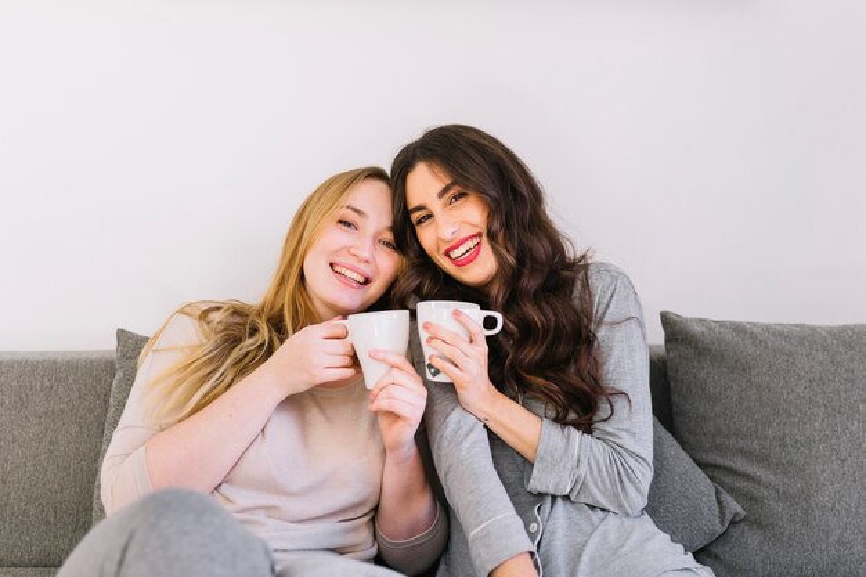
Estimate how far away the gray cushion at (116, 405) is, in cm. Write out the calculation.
Opposite edges: (130, 331), (104, 518)
True size ≈ 38.3 cm
Apparent size = √((130 - 104)² + (518 - 331)²) = 189 px
Focal length ≈ 680 px
Depth = focal length × true size / apparent size = 680 × 38.3 / 189 = 137.8 cm
